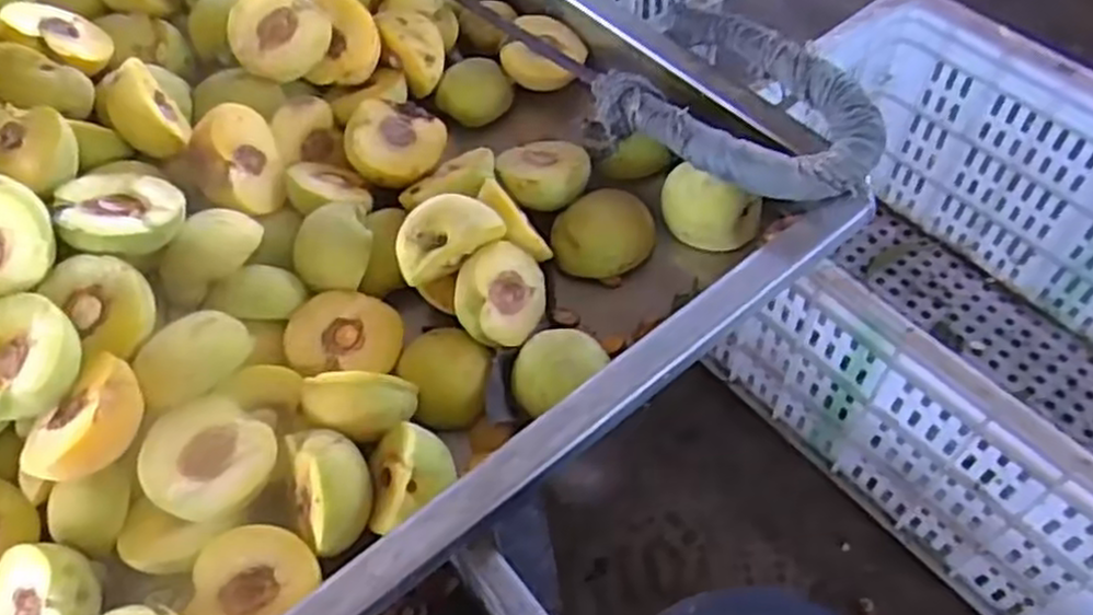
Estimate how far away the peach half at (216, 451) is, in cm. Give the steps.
Edge pixels: (137, 458), (277, 458)
True span ≈ 6.7 cm
Apparent span = 277 - 137 = 140 px
Focal length ≈ 820 px
Depth = focal length * true span / apparent span = 820 * 6.7 / 140 = 39.2 cm
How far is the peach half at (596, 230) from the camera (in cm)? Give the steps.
Edge pixels: (549, 235), (655, 235)
True span ≈ 6.4 cm
Apparent span = 655 - 549 = 106 px
Depth = focal length * true span / apparent span = 820 * 6.4 / 106 = 49.5 cm
